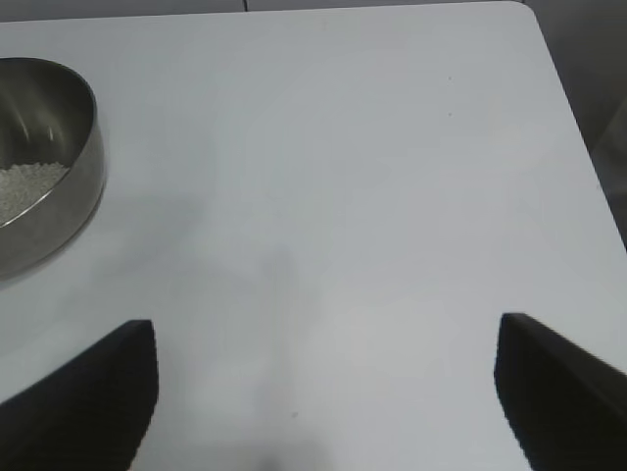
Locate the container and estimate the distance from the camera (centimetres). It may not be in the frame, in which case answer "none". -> x=39, y=167, 44.5 cm
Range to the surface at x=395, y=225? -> The camera sees the surface at x=395, y=225 at a depth of 40.1 cm.
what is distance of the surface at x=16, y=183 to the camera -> From where the picture was taken, the surface at x=16, y=183 is about 43.4 cm away.
